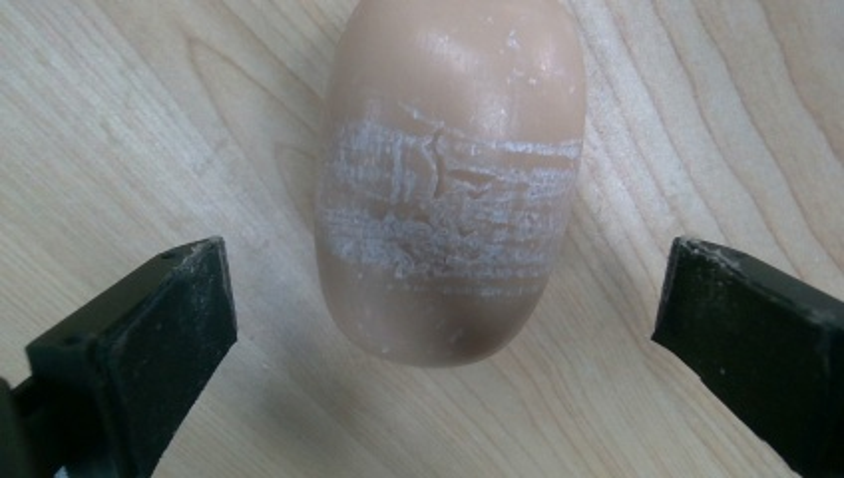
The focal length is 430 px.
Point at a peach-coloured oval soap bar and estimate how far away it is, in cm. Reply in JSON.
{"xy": [454, 106], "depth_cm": 8.3}
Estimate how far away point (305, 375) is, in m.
0.134
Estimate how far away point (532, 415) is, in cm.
14.0
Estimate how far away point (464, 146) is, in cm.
8.5
